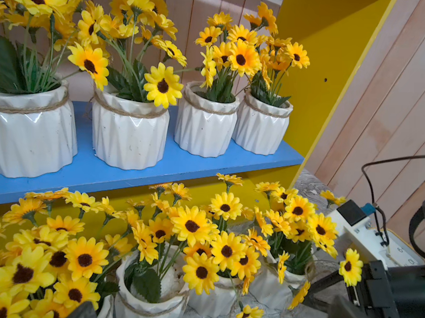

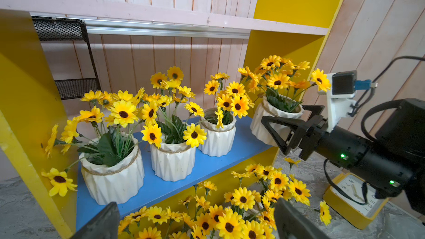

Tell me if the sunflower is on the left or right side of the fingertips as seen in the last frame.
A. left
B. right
A
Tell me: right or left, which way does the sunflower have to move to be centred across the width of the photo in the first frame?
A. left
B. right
A
